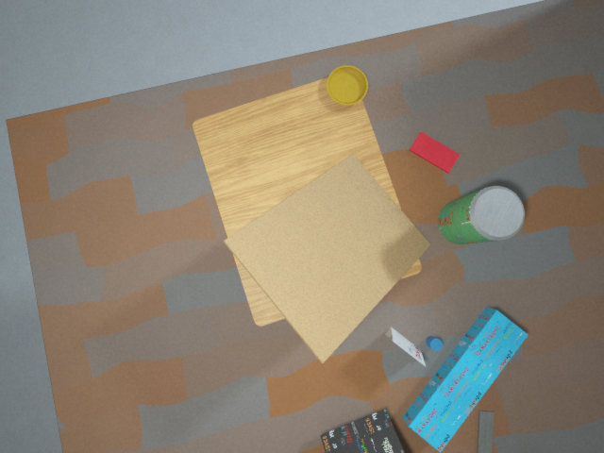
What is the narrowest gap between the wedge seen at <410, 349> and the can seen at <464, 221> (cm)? 15.3
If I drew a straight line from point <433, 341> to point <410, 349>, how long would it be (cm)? 3.9
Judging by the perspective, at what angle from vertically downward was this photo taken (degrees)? 5
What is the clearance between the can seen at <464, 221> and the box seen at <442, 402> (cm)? 9.7
